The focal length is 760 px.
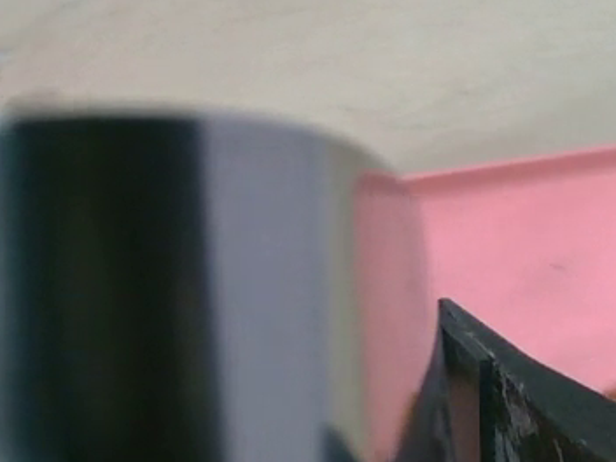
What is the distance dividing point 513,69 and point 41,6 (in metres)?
0.28

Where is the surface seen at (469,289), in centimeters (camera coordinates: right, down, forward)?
(6.3, 2.3, 30.3)

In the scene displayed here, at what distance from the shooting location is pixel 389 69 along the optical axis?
0.35 meters

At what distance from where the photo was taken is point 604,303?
0.29 meters

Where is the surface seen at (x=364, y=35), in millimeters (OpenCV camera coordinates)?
(27, -93, 363)

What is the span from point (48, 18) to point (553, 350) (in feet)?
1.10

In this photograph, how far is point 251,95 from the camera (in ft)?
1.23

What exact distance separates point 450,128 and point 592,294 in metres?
0.09

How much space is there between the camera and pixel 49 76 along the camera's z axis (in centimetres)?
42.3

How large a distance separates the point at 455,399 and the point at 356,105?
0.24 m

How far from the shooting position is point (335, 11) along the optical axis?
0.37 meters

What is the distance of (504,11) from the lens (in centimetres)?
34.3

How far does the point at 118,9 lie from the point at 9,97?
0.263 ft

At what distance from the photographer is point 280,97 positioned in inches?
14.46

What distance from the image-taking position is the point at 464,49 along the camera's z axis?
0.34 meters

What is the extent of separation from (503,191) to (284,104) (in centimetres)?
11.4

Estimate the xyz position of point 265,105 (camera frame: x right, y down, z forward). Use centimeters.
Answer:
(-2.1, -6.0, 36.9)

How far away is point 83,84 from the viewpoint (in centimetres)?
41.3
